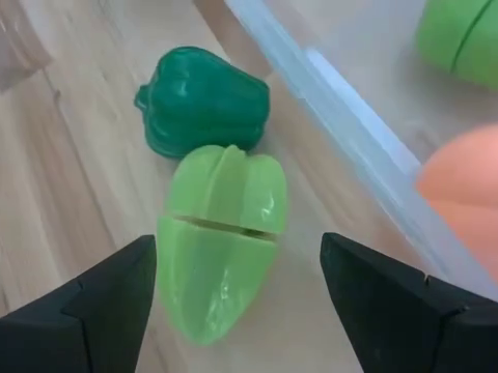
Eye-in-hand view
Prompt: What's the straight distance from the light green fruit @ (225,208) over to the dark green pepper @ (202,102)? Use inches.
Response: 1.7 in

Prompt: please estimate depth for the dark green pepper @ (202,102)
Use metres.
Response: 0.131 m

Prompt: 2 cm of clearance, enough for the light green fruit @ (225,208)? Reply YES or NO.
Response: NO

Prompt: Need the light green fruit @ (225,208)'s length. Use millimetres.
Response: 69 mm

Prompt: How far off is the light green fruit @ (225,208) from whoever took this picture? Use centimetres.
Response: 12.0 cm

